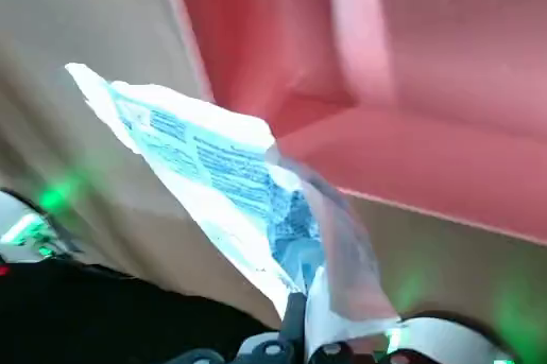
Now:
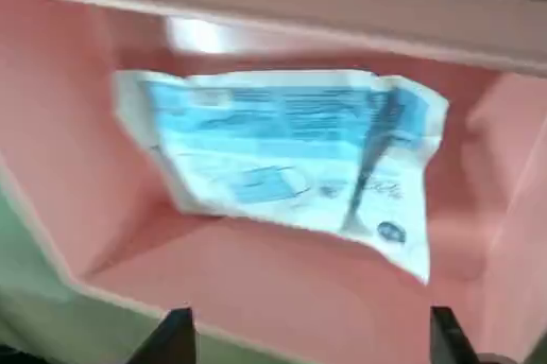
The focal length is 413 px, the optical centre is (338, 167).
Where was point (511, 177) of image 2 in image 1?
out of view
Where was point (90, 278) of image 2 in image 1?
hidden
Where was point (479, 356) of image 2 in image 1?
on the gripper
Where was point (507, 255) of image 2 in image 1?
out of view
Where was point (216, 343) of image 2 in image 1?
hidden
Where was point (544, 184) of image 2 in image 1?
out of view
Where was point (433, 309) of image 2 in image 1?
on the gripper
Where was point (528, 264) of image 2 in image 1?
out of view
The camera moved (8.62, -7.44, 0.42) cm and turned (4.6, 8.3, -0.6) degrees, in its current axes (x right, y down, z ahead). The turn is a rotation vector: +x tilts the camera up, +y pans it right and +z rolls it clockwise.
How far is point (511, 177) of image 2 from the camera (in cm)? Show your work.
Same point in image 1: out of view, so can't triangulate
Depth by eye ≈ 26.4 cm
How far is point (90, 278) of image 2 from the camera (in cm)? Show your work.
Same point in image 1: hidden, so can't triangulate
Depth by eye ≈ 32.6 cm
